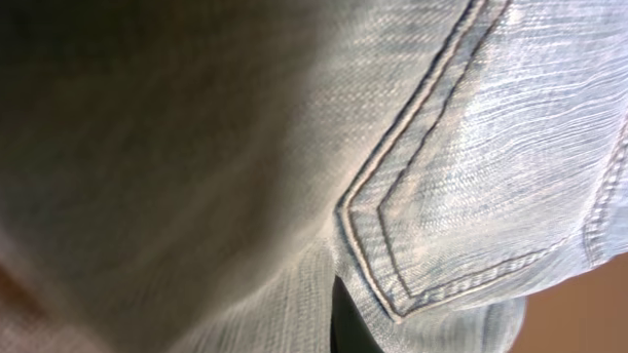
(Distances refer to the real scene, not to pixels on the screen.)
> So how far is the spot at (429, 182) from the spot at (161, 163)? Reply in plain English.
Around 9.0 centimetres, point to point.
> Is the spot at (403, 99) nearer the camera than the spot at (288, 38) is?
No
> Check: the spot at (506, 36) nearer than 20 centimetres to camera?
Yes
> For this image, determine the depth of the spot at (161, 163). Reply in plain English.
That's 6.8 centimetres.
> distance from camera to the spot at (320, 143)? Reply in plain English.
It's 9.3 centimetres away.
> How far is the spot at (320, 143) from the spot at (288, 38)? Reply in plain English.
approx 3.1 centimetres
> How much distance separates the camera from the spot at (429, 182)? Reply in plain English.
I'd estimate 12.1 centimetres.
